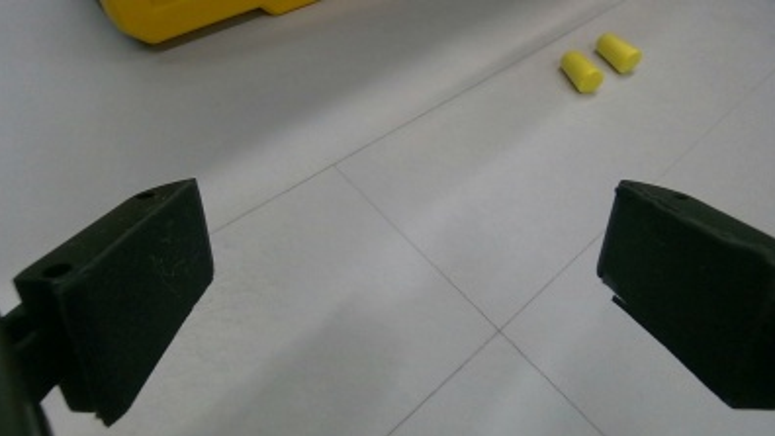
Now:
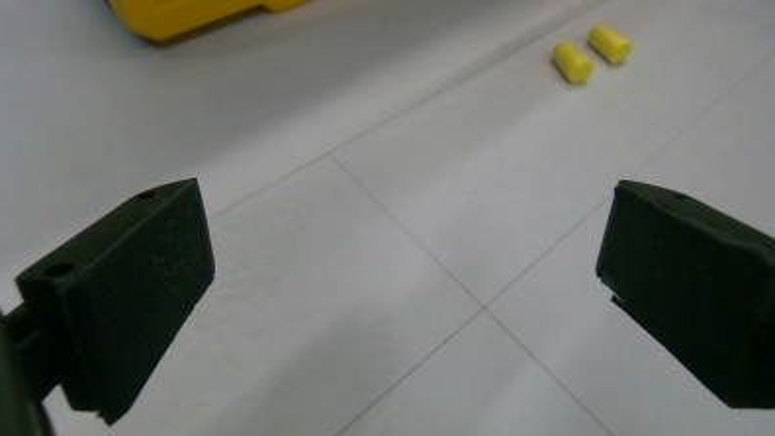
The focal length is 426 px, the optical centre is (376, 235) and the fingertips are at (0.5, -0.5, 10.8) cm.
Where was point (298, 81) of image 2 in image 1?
[300, 87]
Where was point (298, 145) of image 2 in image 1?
[301, 156]
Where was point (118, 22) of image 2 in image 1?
[110, 24]
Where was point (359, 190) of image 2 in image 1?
[365, 204]
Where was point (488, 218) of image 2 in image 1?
[499, 233]
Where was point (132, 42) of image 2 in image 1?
[125, 45]
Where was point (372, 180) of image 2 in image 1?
[379, 194]
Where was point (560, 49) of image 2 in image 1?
[568, 57]
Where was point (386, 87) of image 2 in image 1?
[392, 95]
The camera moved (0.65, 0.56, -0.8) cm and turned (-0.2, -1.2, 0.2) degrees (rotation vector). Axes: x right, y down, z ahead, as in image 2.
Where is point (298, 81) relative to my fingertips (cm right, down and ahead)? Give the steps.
Same point in image 1: (300, 87)
Lens distortion: small
With the camera's turn undone = (300, 87) rotated by (0.2, 1.2, -0.2) degrees = (309, 86)
Shift in x = 309 - 298 = 11 px
Pixels from centre = 309 - 376 = -67 px
Depth = (focal length × move right - pixels from centre × move ahead) / shift = (426 × 0.65 - (-67) × (-0.8)) / 11 = (276.9 - 53.6) / 11 = 223.3 / 11 = 20.3 cm
Right of the camera = (x - centre x) × depth / focal length = (298 - 376) × 20.3 / 426 = -3.7 cm
Down from the camera = (y - centre y) × depth / focal length = (81 - 235) × 20.3 / 426 = -7.3 cm
From the fingertips = (right, down, depth) - fingertips = (-3.7, -7.3, 20.3) - (0.5, -0.5, 10.8) = (-4.2, -6.8, 9.5) cm
Between the fingers? no
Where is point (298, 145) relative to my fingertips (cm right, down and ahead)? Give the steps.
Same point in image 1: (301, 156)
Lens distortion: small
With the camera's turn undone = (301, 156) rotated by (0.2, 1.2, -0.2) degrees = (310, 155)
Shift in x = 310 - 298 = 12 px
Pixels from centre = 310 - 376 = -66 px
Depth = (focal length × move right - pixels from centre × move ahead) / shift = (426 × 0.65 - (-66) × (-0.8)) / 12 = (276.9 - 52.8) / 12 = 224.1 / 12 = 18.7 cm
Right of the camera = (x - centre x) × depth / focal length = (298 - 376) × 18.7 / 426 = -3.4 cm
Down from the camera = (y - centre y) × depth / focal length = (145 - 235) × 18.7 / 426 = -4.0 cm
From the fingertips = (right, down, depth) - fingertips = (-3.4, -4.0, 18.7) - (0.5, -0.5, 10.8) = (-3.9, -3.5, 7.9) cm
Between the fingers? no
